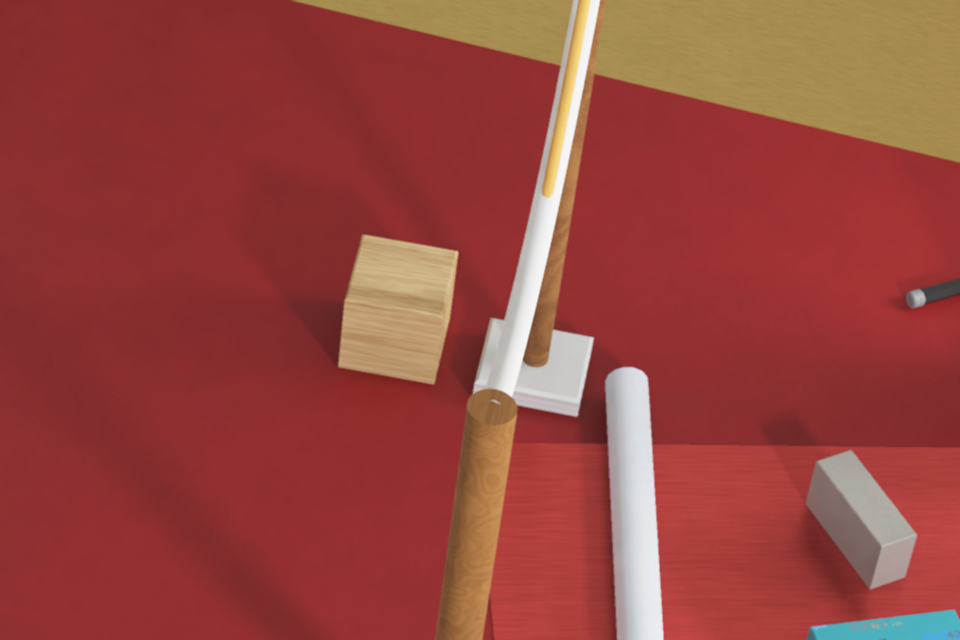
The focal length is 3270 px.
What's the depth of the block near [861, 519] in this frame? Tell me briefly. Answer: I'd estimate 181 centimetres.
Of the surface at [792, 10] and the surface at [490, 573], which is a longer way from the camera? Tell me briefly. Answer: The surface at [792, 10], it's more distant.
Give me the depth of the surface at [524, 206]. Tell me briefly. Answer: The camera is 202 centimetres from the surface at [524, 206].
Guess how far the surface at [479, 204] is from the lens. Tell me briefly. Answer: It's 202 centimetres away.
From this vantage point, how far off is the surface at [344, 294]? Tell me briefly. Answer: The surface at [344, 294] sits about 195 centimetres away.
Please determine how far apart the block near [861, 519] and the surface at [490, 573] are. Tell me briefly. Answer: Straight line: 32 centimetres.
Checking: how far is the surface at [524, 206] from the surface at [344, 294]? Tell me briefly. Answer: Looks like 14 centimetres.
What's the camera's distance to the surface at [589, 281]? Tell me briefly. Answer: Somewhere near 198 centimetres.
